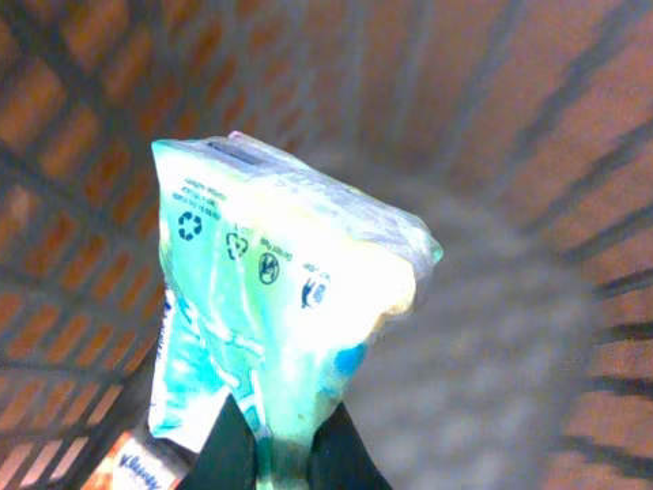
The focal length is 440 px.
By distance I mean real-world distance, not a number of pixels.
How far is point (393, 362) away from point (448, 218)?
0.336 feet

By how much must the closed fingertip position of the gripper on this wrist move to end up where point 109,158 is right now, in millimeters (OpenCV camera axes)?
(-78, -69, 76)

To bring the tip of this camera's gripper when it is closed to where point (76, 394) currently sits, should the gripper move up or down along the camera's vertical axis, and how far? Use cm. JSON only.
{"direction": "down", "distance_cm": 4.6}

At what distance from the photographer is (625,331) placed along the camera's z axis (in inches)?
9.83

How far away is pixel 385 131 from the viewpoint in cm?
28.6

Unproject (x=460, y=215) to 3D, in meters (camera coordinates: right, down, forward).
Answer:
(0.089, -0.020, 0.303)

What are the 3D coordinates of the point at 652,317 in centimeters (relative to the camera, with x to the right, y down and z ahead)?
(16.3, 3.7, 23.5)

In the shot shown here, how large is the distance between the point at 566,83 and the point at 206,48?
15.5 centimetres

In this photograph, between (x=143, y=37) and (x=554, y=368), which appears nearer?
(x=143, y=37)

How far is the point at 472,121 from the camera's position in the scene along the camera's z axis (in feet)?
0.797

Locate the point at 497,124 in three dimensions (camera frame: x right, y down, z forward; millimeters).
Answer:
(87, -62, 235)

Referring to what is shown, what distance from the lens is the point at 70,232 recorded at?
0.558 ft

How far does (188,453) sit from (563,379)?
0.747ft

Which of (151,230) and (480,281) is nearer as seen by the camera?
(151,230)

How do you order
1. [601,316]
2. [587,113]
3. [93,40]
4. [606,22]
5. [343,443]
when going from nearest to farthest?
[343,443] → [93,40] → [606,22] → [587,113] → [601,316]

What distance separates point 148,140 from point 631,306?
0.263 meters

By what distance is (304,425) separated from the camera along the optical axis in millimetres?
72

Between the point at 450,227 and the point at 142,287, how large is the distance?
0.655 feet

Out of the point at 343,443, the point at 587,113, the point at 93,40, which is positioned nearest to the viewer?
the point at 343,443

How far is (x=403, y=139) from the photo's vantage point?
0.285 meters

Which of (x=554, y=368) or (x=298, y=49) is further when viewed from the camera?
(x=554, y=368)

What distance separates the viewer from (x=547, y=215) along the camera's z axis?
274 mm

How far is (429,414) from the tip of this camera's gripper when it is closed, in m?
0.205

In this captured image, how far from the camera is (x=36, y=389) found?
19.6cm

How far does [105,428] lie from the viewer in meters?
0.263

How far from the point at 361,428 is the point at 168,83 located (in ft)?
0.724

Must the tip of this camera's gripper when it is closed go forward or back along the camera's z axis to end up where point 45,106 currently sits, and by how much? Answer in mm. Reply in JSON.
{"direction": "forward", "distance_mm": 41}
